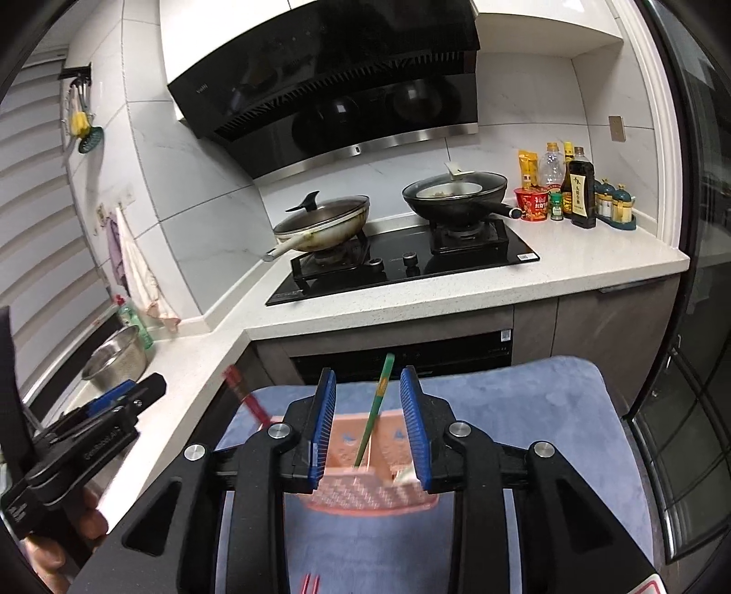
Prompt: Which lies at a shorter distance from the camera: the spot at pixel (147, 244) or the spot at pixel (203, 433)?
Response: The spot at pixel (203, 433).

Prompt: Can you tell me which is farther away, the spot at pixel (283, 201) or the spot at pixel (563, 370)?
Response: The spot at pixel (283, 201).

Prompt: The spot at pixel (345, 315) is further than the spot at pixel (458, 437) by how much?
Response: ~22.2 inches.

